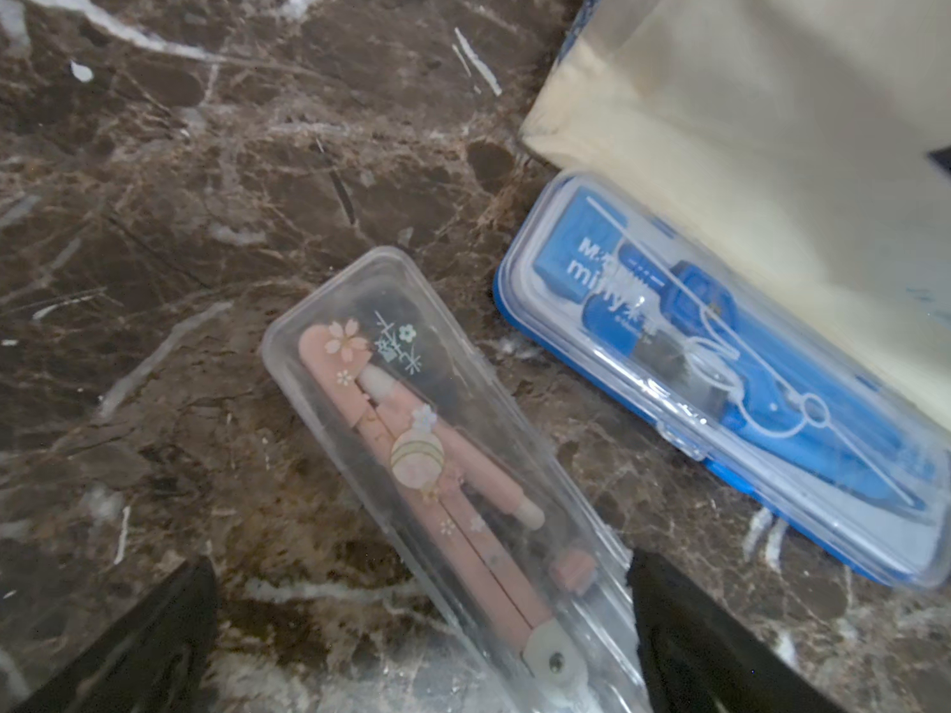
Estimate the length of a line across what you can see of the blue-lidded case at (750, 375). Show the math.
True size: about 5.3 cm
Edges: (690, 456), (793, 319)
Apparent size = sqrt((793 - 690)^2 + (456 - 319)^2) = 171 px
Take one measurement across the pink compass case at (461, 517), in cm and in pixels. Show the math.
True size: about 5.0 cm
Edges: (404, 560), (551, 453)
Apparent size = sqrt((551 - 404)^2 + (560 - 453)^2) = 182 px
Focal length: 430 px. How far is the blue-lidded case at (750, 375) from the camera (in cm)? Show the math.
Distance from the camera = focal length * true size / apparent size = 430 * 5.3 / 171 = 13.3 cm
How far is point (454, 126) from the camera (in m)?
0.14
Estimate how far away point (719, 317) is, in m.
0.13
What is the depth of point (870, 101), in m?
0.08
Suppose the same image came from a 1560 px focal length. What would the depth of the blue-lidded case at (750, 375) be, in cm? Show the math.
Distance from the camera = focal length * true size / apparent size = 1560 * 5.3 / 171 = 48.4 cm
